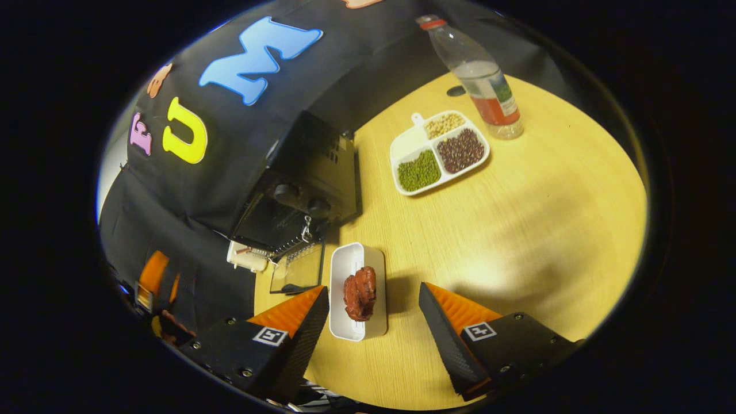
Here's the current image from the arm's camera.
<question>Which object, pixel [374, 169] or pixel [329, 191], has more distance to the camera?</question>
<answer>pixel [374, 169]</answer>
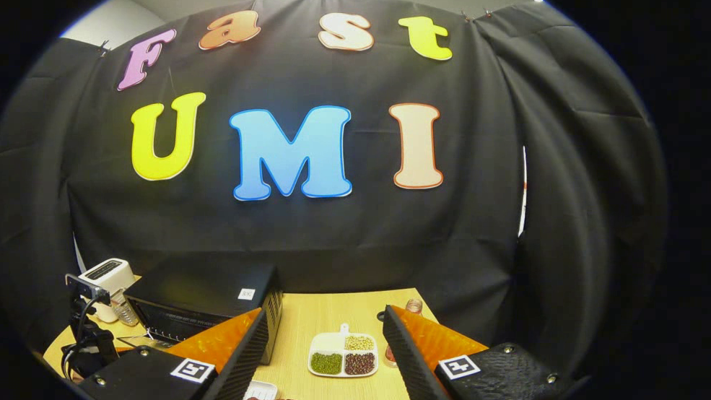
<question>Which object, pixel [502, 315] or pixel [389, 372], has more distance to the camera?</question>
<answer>pixel [502, 315]</answer>
